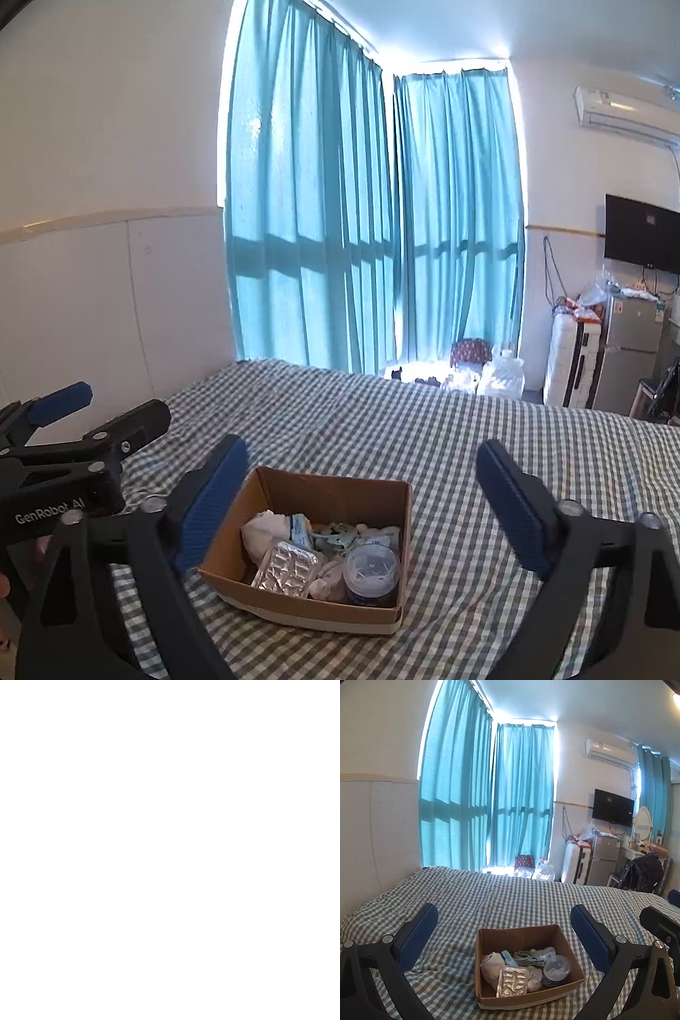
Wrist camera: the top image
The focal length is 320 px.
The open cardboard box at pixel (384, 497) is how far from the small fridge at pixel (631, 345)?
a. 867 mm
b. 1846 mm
b.
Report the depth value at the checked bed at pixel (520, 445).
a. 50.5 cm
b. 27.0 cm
a.
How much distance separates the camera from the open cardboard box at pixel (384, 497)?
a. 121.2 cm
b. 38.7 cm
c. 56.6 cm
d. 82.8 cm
b.
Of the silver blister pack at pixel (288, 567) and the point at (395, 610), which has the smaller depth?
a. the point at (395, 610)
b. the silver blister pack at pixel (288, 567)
a.
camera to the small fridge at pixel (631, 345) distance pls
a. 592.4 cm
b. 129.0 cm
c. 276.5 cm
b.
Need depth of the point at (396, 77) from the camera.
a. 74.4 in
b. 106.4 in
a.
